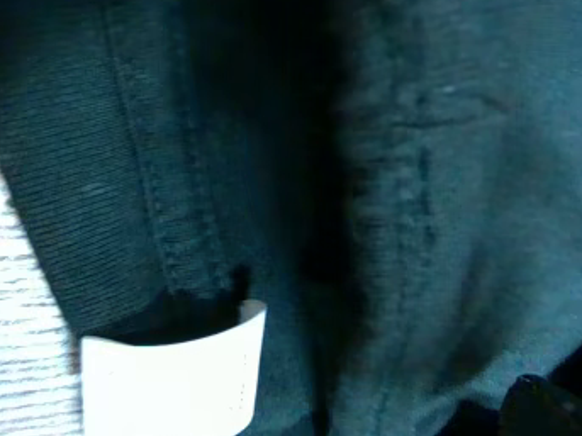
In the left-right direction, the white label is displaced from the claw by 0.014 m to the left.
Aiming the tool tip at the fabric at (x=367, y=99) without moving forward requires 0.020 m to the right and 0.048 m up.
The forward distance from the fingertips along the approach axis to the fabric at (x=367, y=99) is 0.016 m.
